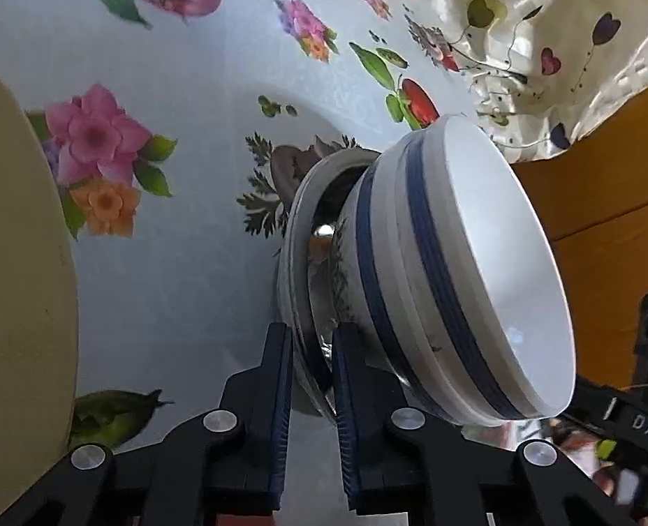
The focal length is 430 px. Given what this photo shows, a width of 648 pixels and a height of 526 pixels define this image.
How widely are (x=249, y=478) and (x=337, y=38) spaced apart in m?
0.291

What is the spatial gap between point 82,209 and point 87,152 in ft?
0.069

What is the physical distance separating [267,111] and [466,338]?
146 millimetres

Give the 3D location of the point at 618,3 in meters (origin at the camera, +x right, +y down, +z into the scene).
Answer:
(0.484, -0.403, 0.473)

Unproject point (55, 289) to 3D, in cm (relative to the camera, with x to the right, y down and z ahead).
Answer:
(-5.9, 0.7, 8.2)

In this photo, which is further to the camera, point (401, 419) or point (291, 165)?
point (291, 165)

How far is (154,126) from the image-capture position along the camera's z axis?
0.147 metres

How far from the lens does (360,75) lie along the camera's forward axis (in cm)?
28.3

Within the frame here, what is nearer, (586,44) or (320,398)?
(320,398)

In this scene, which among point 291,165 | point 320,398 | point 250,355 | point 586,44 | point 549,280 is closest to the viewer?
point 320,398

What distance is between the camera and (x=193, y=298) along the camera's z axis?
0.469 feet

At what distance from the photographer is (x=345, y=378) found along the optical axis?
9.9 cm

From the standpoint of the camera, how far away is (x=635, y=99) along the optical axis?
2.636 ft

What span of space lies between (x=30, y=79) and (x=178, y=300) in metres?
0.094

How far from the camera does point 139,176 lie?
0.138 metres

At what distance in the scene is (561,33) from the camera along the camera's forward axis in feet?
1.952

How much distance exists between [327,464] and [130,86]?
171 millimetres

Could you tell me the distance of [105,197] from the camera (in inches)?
4.97

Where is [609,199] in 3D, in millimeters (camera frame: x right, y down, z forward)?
(696, -140, 870)

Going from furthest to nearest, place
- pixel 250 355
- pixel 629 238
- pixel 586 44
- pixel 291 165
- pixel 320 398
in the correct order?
pixel 629 238 → pixel 586 44 → pixel 291 165 → pixel 250 355 → pixel 320 398

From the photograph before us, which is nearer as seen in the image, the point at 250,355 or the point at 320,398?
the point at 320,398

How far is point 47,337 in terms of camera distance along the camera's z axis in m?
0.078

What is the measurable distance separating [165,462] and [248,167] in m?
0.135
